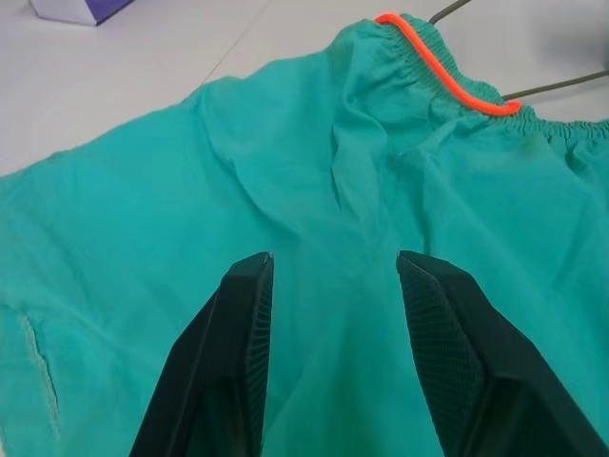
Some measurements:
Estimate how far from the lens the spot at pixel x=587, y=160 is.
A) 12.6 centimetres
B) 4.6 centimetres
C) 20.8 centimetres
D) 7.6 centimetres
C
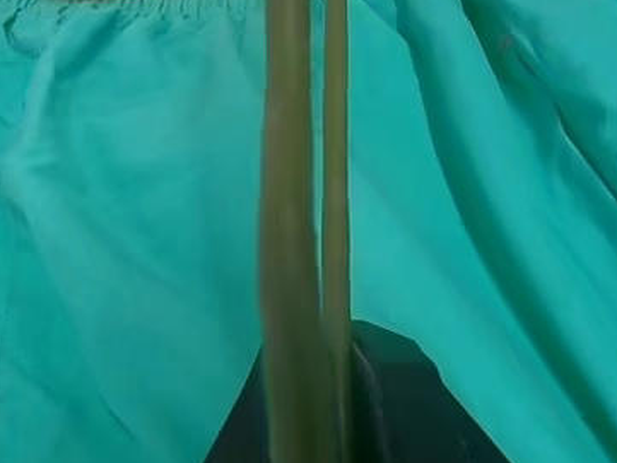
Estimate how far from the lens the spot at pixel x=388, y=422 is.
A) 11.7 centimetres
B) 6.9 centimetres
B
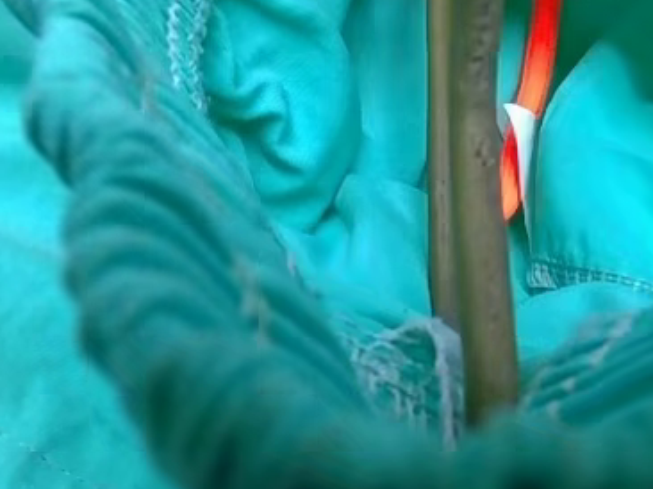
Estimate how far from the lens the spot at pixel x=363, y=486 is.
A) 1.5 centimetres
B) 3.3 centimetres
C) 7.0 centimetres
C
